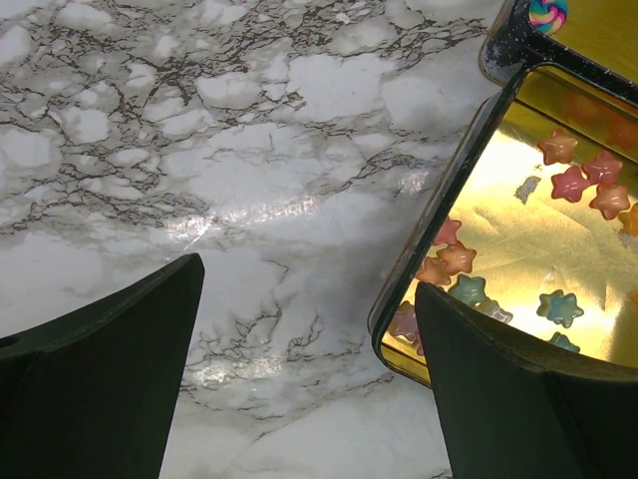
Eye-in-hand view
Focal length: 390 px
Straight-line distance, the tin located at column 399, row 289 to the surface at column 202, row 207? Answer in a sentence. The distance separating the tin located at column 399, row 289 and the surface at column 202, row 207 is roughly 0.133 meters.
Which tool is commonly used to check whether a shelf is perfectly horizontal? A spirit level
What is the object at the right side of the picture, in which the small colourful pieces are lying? An open, gold-lined tin
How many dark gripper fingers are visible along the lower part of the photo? Two
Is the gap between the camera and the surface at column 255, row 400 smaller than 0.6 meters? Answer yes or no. Yes
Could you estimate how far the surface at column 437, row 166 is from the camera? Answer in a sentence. The distance between the camera and the surface at column 437, row 166 comes out to 0.241 meters.
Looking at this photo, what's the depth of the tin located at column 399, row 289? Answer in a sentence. The tin located at column 399, row 289 sits 0.198 meters from the camera.
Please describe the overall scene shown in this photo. The dark fingers of a gripper extend over a white and grey marble-patterned surface. On the right is an open, dark-rimmed container with a shiny gold interior, holding small star-shaped pieces in pink, orange and bluish-green. Part of a similar gold-lined section with a colourful swirled item is visible in the top right corner.
